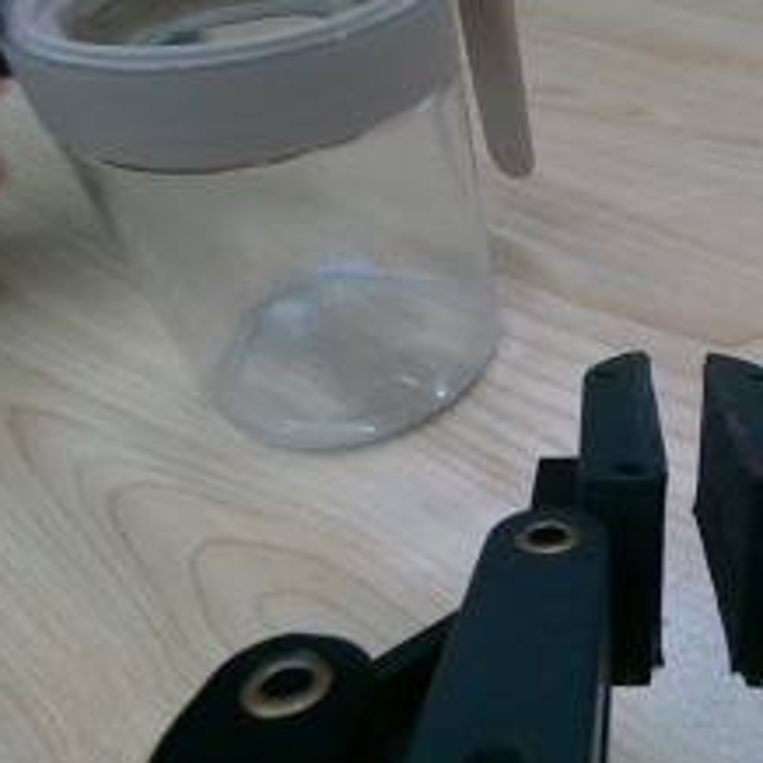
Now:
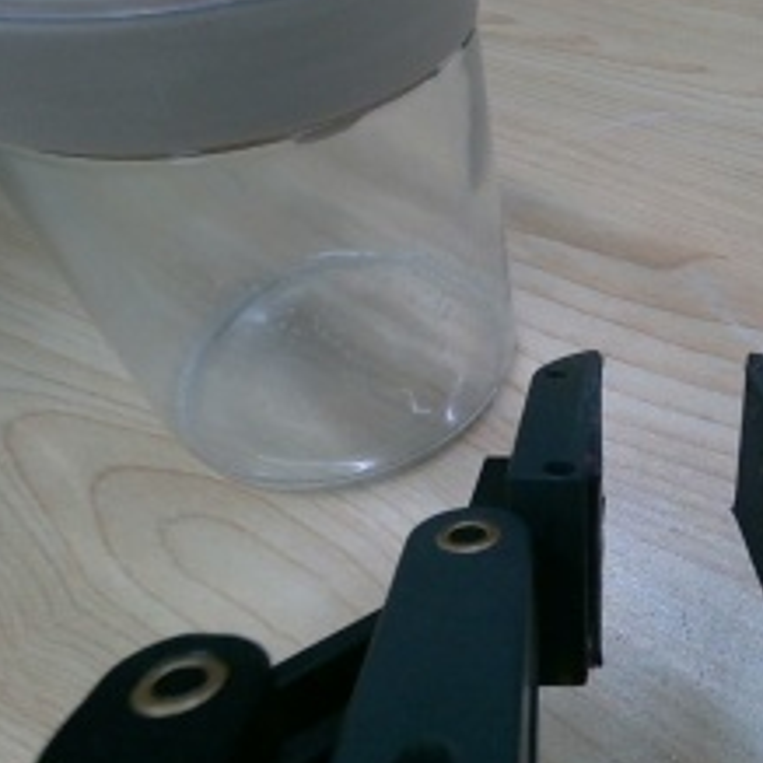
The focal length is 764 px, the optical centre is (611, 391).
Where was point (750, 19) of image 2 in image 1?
out of view
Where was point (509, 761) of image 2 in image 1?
on the gripper
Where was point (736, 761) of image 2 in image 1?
out of view
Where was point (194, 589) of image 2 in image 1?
hidden
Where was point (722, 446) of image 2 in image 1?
out of view
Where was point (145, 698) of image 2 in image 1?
on the gripper
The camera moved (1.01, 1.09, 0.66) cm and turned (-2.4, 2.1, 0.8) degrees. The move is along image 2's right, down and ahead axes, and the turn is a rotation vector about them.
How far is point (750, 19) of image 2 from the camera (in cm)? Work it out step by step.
Match in image 1: out of view, so can't triangulate
Estimated depth ≈ 30.2 cm
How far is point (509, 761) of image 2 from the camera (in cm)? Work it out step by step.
Match in image 1: it moves with the camera, so can't triangulate
Estimated depth ≈ 4.8 cm
